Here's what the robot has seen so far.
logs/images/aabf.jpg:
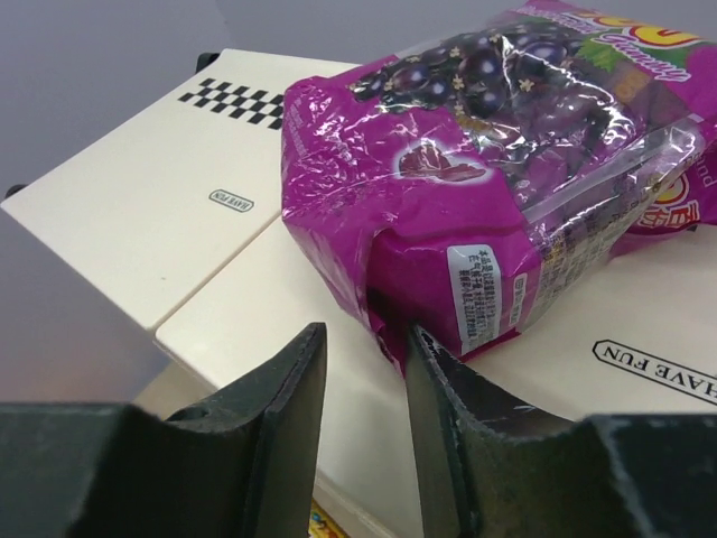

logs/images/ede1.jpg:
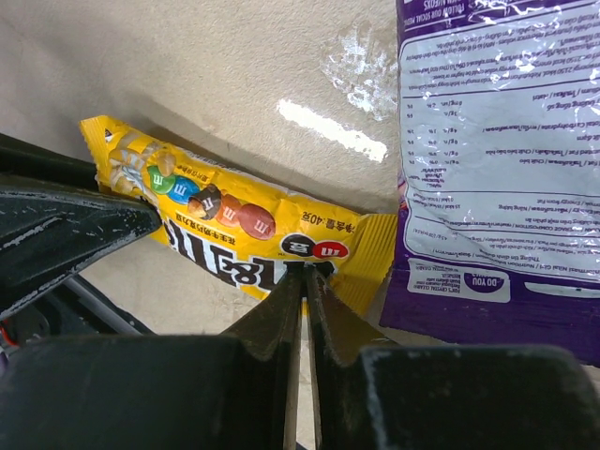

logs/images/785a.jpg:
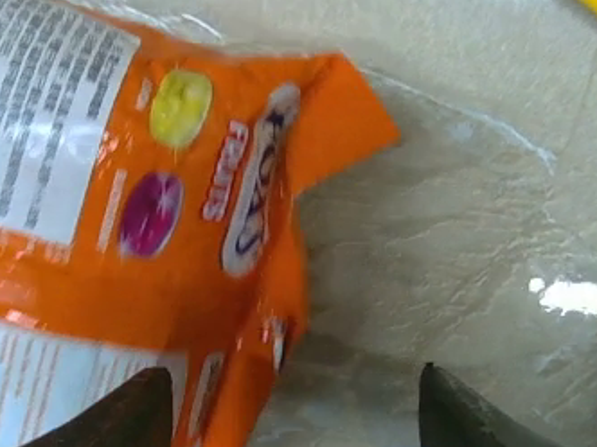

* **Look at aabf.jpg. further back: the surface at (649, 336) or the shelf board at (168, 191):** the shelf board at (168, 191)
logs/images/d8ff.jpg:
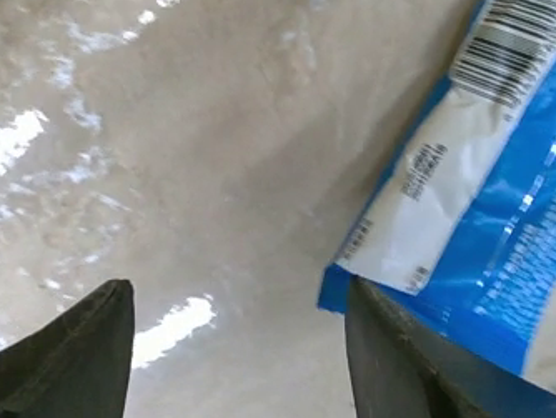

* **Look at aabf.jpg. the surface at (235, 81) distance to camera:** 0.38 metres
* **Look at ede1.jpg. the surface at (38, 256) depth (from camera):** 0.15 metres
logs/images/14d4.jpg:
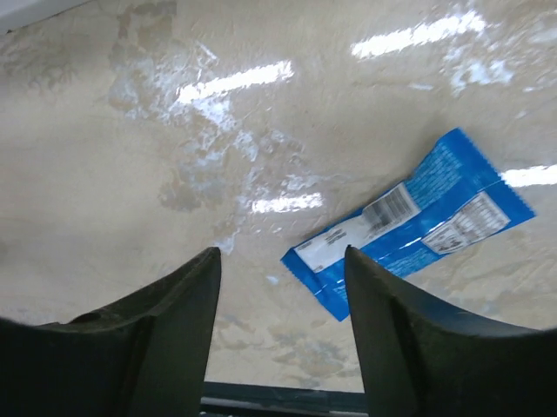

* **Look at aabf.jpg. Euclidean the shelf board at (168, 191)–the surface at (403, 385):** 0.22 metres
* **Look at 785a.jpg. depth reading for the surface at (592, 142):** 0.16 metres
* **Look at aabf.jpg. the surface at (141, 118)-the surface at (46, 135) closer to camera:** the surface at (141, 118)
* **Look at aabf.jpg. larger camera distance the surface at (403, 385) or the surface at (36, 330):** the surface at (36, 330)
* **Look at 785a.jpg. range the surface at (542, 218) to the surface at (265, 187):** 0.07 metres
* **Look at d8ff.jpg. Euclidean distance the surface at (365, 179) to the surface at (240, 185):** 0.04 metres
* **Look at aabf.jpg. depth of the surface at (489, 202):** 0.12 metres
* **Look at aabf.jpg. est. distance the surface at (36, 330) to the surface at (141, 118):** 0.41 metres
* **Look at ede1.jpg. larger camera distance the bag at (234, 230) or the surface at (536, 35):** the bag at (234, 230)
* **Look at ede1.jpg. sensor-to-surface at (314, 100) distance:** 0.13 metres
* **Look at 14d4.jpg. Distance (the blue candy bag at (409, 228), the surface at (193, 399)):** 0.14 metres
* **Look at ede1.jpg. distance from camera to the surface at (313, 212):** 0.13 metres
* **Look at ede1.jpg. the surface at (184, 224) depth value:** 0.14 metres
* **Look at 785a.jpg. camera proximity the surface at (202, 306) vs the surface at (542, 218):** the surface at (202, 306)
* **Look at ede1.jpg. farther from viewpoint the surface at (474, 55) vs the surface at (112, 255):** the surface at (112, 255)
